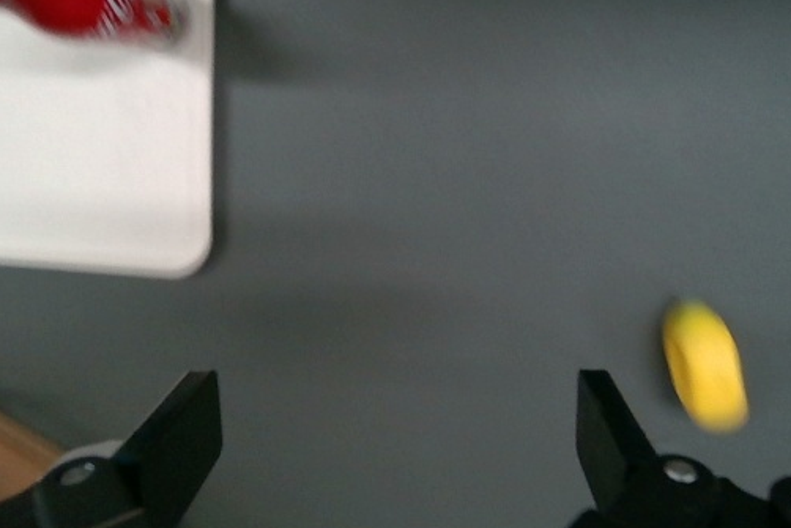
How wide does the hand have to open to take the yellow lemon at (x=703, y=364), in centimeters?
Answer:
roughly 4.9 cm
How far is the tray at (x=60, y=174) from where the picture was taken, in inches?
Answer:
The camera is 19.0 in from the tray at (x=60, y=174).
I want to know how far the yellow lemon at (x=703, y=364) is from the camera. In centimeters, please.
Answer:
Somewhere near 40.1 cm.
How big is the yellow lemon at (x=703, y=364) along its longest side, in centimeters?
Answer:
It's about 9.1 cm long.
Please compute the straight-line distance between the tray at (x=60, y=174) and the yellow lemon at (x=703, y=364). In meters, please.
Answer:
Best guess: 0.501 m.
